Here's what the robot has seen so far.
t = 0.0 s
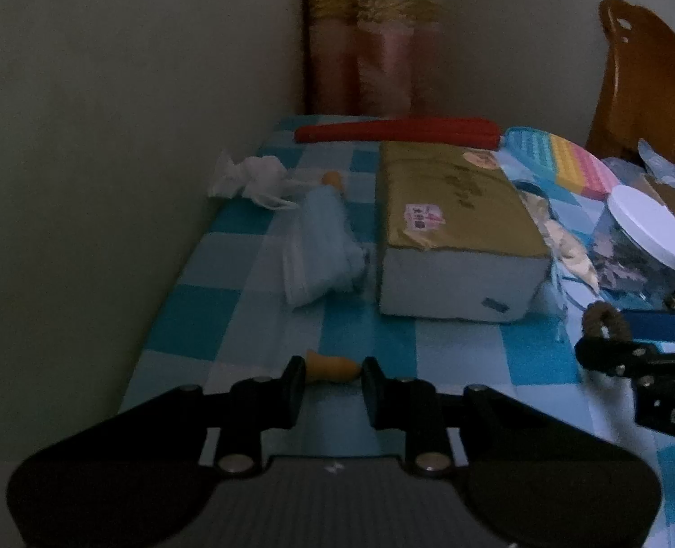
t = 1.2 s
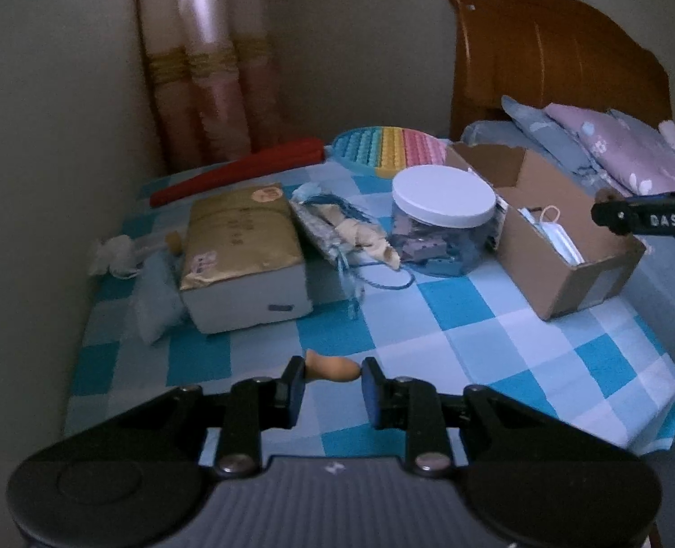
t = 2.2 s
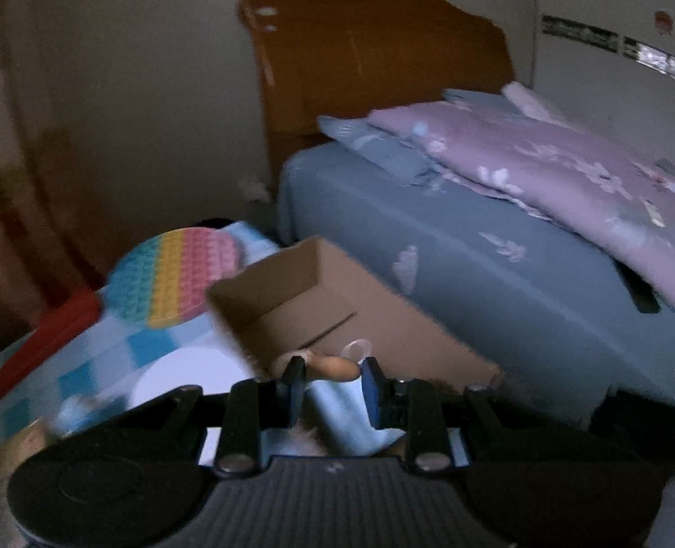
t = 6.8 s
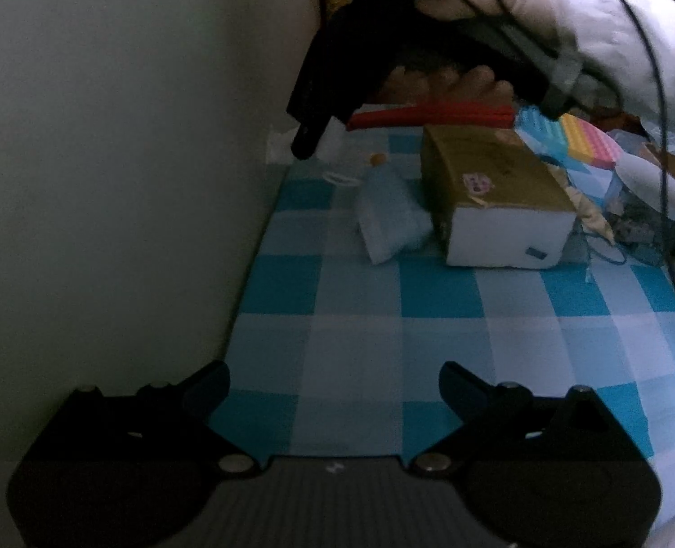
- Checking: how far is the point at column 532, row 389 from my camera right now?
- I'd say 15.9 centimeters.
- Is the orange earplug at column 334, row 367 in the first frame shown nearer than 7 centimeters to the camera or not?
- No.
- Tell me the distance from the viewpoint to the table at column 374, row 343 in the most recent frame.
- The camera is 19.2 centimeters from the table at column 374, row 343 in the most recent frame.
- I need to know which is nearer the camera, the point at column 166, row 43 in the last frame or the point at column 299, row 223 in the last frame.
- That would be the point at column 166, row 43 in the last frame.
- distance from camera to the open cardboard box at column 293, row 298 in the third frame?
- Its depth is about 36.0 centimeters.
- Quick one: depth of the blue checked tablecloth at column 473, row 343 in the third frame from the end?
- 24.2 centimeters.
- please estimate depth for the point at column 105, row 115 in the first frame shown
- About 12.7 centimeters from the camera.
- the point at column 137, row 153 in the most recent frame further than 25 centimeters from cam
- No.
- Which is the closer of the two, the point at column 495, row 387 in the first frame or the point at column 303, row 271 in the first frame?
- I'd say the point at column 495, row 387 in the first frame.
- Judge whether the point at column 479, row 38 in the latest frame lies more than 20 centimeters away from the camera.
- No.
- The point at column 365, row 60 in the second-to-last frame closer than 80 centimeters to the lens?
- No.
